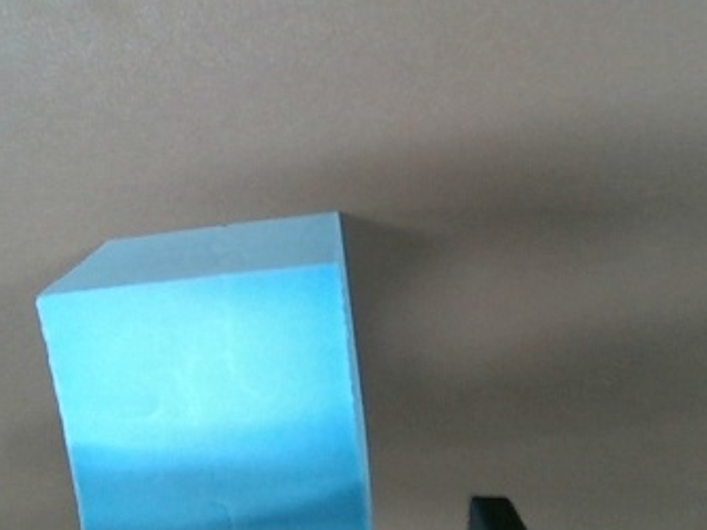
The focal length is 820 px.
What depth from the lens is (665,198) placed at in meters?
0.217

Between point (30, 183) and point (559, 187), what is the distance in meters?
0.138

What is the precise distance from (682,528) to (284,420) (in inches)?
5.57

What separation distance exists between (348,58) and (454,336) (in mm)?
78

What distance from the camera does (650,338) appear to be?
8.86 inches

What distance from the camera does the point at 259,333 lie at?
0.148m

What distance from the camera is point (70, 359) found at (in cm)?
14.9

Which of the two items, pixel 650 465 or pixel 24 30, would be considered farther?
pixel 650 465

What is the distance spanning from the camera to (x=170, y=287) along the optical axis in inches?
5.74

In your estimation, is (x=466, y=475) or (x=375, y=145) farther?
(x=466, y=475)

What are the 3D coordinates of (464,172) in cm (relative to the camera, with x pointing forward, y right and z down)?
(21.3, 2.8, -2.4)

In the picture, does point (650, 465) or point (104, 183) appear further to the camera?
point (650, 465)

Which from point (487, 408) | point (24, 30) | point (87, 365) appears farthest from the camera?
point (487, 408)

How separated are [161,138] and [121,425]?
0.084m

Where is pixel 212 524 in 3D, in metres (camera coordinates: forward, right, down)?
(0.156, -0.027, 0.049)

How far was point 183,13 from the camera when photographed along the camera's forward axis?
0.201 meters

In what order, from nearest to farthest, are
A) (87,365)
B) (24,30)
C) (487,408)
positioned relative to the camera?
(87,365), (24,30), (487,408)

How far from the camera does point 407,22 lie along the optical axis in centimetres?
20.4

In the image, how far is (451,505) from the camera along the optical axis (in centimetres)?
23.4

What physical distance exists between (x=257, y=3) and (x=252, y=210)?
53 mm

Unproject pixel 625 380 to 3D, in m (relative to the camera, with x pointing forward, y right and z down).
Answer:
(0.227, 0.072, 0.030)

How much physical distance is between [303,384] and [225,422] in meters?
0.016

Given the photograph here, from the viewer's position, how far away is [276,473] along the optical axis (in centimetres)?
15.4
